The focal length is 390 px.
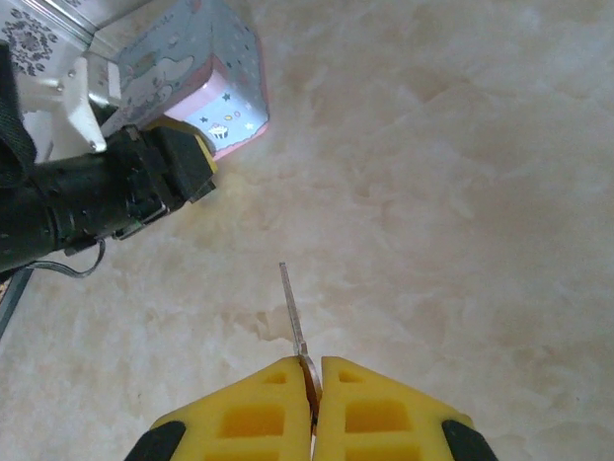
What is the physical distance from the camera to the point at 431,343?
8.49 inches

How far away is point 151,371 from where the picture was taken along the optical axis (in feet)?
1.088

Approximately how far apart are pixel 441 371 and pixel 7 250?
24.3 centimetres

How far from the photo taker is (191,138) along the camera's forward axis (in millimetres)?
306

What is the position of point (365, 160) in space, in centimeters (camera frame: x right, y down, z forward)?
(4.2, -5.0, 27.8)

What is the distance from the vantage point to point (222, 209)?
0.346 metres

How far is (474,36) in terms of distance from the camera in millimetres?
261

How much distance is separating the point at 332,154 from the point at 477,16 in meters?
0.135

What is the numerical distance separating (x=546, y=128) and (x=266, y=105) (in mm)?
221

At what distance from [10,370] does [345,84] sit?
0.514 m

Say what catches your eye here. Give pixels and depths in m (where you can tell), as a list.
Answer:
- key (292, 308)
- pale blue tin (201, 61): 0.295 m

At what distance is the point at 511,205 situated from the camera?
215mm

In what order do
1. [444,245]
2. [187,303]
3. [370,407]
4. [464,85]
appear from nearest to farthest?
[370,407] → [444,245] → [464,85] → [187,303]

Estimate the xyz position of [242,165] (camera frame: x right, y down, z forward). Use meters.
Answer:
(-0.058, -0.059, 0.350)

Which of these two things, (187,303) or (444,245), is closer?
(444,245)

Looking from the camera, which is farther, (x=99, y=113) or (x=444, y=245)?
(x=99, y=113)

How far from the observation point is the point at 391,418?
0.071m

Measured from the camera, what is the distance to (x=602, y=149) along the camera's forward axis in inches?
7.85
